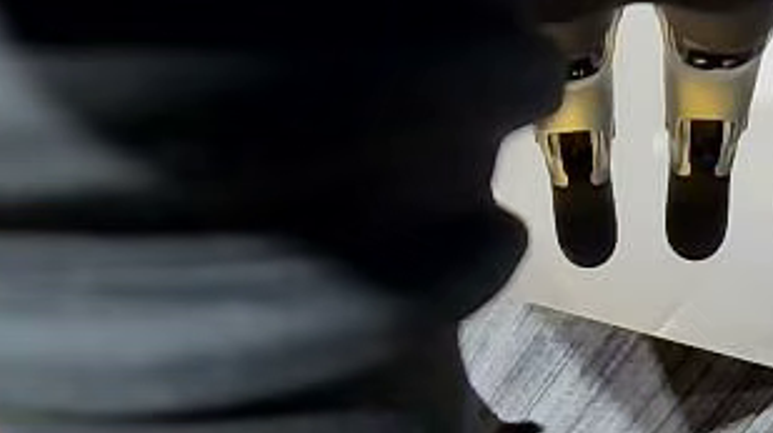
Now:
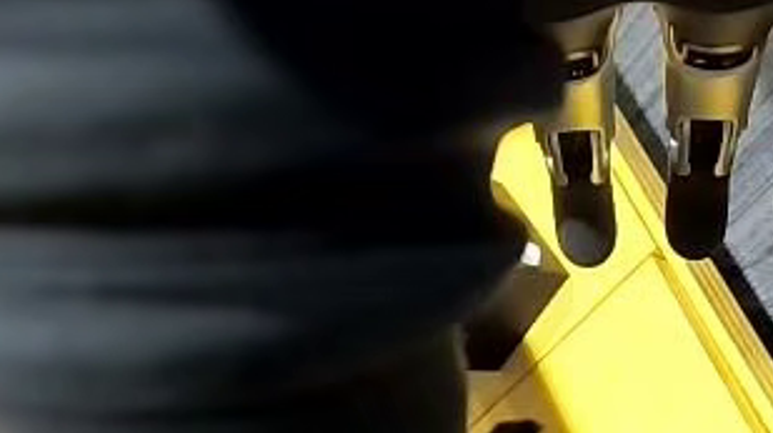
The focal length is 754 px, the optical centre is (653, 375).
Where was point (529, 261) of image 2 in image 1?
out of view
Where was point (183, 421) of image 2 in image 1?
on the gripper
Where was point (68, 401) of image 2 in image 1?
on the gripper
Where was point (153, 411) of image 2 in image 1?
on the gripper
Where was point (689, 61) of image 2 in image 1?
on the gripper
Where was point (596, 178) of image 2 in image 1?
on the gripper
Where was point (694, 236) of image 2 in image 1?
on the gripper
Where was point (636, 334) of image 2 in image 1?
out of view
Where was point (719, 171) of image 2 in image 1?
on the gripper
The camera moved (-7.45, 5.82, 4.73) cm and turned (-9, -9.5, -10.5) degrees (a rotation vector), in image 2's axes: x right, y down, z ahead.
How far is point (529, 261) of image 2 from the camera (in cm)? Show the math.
In image 1: out of view, so can't triangulate
Estimated depth ≈ 51.7 cm
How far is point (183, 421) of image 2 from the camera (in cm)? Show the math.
In image 1: it moves with the camera, so can't triangulate
Estimated depth ≈ 5.3 cm
